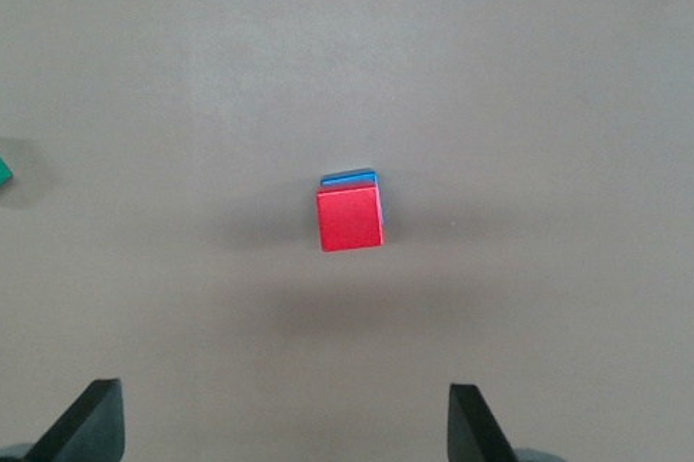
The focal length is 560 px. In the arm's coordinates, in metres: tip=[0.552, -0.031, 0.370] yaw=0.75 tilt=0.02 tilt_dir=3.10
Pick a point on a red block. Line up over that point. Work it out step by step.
Red block: at (349, 223)
Where the gripper would land: (316, 233)
Offset right in the image ≈ 0.027 m
Offset up in the image ≈ 0.008 m
Image right, in the arm's axes = (cos(yaw), sin(yaw)) = (cos(0.75), sin(0.75)) = (0.732, 0.682)
Image up, in the arm's axes = (-sin(yaw), cos(yaw)) = (-0.682, 0.732)
Move = offset right × image right + offset up × image up = 0.027 × (0.732, 0.682) + 0.008 × (-0.682, 0.732) = (0.014, 0.024) m
New position = tip + move = (0.552, -0.031) + (0.014, 0.024) = (0.566, -0.007) m
Length of the move = √(0.014² + 0.024²) = 0.028 m
Lined up already (within 0.02 m)? 0.028 ≥ 0.02, so no
